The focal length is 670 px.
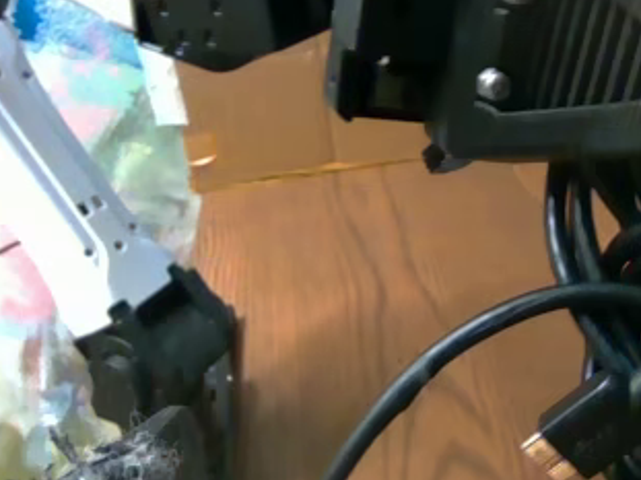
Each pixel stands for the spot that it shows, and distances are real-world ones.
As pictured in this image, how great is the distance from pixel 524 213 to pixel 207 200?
1.505 feet

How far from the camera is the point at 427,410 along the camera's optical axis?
56.4cm

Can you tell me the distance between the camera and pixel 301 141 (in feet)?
3.384

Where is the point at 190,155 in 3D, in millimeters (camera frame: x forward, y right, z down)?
(1041, -186, -126)

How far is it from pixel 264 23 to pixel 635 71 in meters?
0.160

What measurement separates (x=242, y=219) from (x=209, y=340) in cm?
47.7

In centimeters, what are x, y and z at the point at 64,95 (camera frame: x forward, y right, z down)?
(94.7, -32.8, -19.0)

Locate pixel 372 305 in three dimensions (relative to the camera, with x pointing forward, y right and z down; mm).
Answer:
(718, 57, 70)

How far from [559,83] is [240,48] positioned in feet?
0.503

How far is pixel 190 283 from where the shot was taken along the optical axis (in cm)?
48.3

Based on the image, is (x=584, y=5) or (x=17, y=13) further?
(x=17, y=13)

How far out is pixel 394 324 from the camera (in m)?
0.681

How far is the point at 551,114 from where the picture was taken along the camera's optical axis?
13.4cm

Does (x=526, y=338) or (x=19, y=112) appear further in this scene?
(x=526, y=338)

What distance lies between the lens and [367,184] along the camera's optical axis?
3.253 feet

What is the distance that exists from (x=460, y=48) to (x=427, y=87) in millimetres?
18

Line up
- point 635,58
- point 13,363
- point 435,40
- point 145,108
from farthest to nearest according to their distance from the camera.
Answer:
point 13,363 → point 145,108 → point 435,40 → point 635,58

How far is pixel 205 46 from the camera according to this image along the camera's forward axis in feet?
0.887

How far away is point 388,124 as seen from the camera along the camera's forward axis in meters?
1.019

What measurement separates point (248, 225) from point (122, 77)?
274mm

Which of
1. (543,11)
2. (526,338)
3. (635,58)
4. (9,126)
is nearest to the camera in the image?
(635,58)

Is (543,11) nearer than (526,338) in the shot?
Yes

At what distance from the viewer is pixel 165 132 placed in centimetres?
100.8
